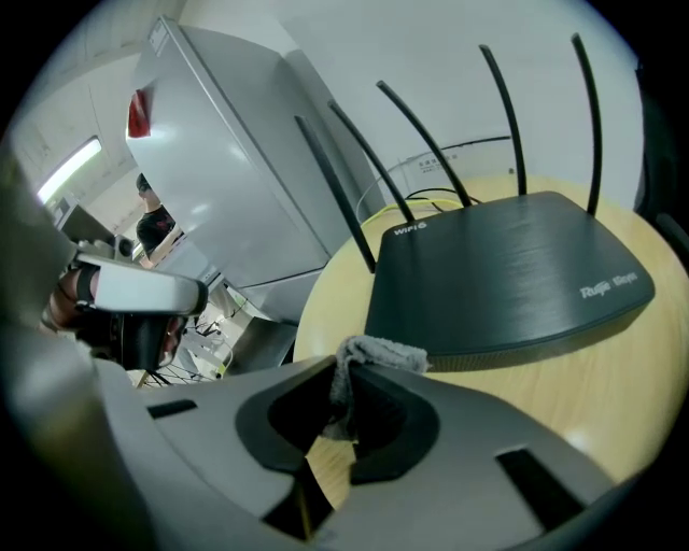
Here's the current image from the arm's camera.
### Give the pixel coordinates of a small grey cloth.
(x=377, y=352)

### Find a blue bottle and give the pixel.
not visible

